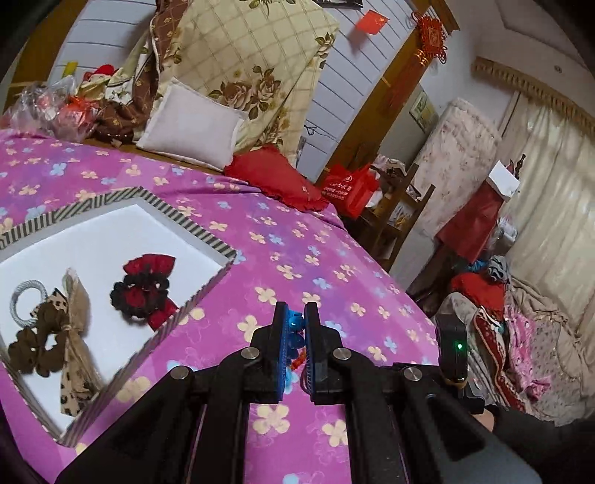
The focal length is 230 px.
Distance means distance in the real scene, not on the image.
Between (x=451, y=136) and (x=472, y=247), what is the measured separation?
844 mm

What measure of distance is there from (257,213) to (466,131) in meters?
1.757

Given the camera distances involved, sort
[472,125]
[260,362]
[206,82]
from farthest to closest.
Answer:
[472,125] → [206,82] → [260,362]

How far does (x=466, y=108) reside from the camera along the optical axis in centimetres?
117.1

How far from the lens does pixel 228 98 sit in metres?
0.864

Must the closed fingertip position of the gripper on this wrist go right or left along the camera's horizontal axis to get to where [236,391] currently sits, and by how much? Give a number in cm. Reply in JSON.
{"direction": "left", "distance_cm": 1.8}

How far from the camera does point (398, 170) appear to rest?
1247 mm

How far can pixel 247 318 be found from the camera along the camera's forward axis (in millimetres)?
287

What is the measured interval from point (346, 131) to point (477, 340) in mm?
1423

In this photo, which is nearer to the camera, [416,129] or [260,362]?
[260,362]

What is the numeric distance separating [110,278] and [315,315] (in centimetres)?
24.8

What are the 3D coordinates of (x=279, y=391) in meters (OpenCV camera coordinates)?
(-0.006, 0.047, 0.065)

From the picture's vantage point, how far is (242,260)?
0.388 meters

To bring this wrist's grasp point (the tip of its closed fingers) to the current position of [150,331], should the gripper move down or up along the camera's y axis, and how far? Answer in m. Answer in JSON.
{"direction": "down", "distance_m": 0.049}

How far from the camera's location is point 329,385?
0.067 m

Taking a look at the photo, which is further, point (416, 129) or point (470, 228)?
point (416, 129)

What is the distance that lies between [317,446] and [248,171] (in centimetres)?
83.7

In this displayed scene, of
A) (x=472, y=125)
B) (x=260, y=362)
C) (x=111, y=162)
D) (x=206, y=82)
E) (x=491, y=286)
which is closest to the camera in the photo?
(x=260, y=362)

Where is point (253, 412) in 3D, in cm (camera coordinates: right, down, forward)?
(-4.3, 15.9, 18.1)

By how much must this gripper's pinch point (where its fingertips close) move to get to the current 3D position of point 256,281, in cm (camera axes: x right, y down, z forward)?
(-6.6, 1.6, 23.2)

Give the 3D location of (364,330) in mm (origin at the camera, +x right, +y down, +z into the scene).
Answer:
(127, 151, 402)

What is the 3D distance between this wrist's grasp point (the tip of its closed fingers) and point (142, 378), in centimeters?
16.2

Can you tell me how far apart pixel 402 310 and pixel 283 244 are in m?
0.366

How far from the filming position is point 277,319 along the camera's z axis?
0.338 ft

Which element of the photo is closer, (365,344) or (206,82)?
(365,344)

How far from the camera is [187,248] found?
32.7 centimetres

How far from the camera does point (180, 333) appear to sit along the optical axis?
0.700 ft
